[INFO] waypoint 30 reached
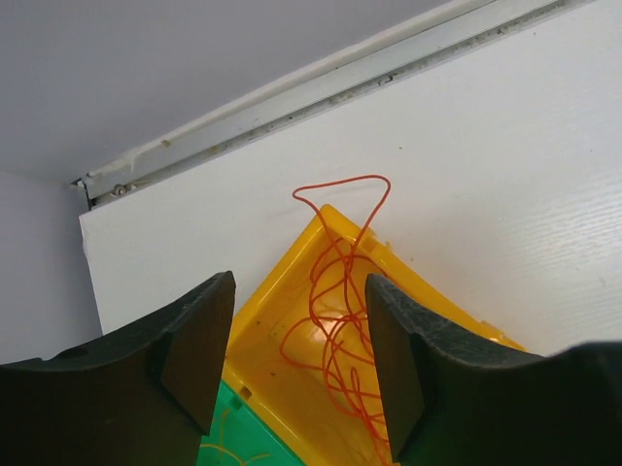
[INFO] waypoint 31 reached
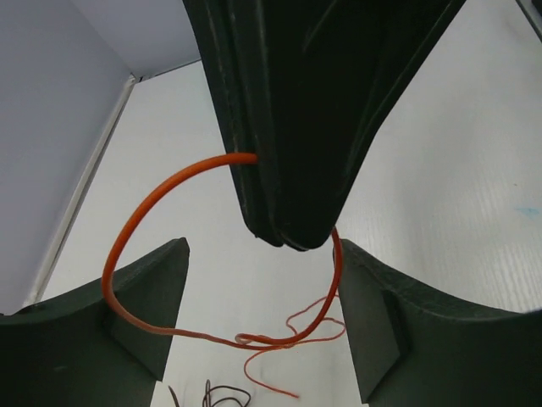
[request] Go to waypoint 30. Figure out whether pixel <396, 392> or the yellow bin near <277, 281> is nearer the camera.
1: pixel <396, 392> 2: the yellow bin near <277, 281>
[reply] 1: pixel <396, 392>
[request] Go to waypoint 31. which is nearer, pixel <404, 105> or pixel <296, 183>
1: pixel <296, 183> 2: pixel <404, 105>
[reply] 1: pixel <296, 183>
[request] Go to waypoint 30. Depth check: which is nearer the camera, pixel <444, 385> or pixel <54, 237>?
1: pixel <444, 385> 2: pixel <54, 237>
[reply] 1: pixel <444, 385>
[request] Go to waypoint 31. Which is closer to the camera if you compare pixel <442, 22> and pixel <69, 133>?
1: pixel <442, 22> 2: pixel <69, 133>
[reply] 1: pixel <442, 22>
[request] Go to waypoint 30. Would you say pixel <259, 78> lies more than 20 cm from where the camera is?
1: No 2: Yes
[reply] 2: Yes
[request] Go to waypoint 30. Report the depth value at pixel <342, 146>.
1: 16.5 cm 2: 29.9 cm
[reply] 2: 29.9 cm
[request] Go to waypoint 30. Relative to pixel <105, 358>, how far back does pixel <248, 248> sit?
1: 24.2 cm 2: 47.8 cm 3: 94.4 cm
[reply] 1: 24.2 cm
